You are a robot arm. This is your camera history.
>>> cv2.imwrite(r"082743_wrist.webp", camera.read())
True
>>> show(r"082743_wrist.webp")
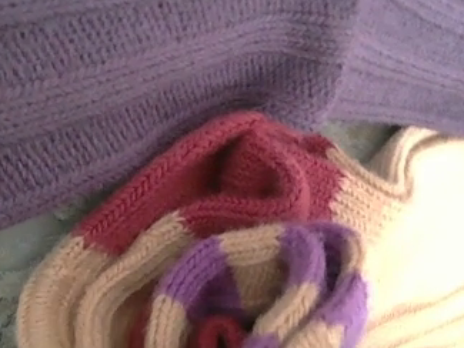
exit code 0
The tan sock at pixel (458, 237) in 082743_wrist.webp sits one hundred sixty-seven millimetres from the camera.
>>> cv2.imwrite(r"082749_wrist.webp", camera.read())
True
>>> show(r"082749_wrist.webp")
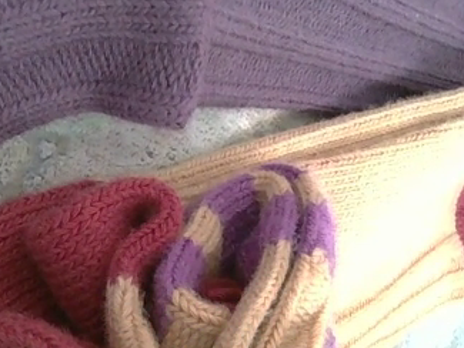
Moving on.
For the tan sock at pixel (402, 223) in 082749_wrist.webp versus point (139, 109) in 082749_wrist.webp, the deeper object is the tan sock at pixel (402, 223) in 082749_wrist.webp.
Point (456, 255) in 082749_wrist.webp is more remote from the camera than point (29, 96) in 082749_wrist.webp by ninety-nine millimetres.
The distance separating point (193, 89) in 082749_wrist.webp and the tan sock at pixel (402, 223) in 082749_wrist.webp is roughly seventy-four millimetres.
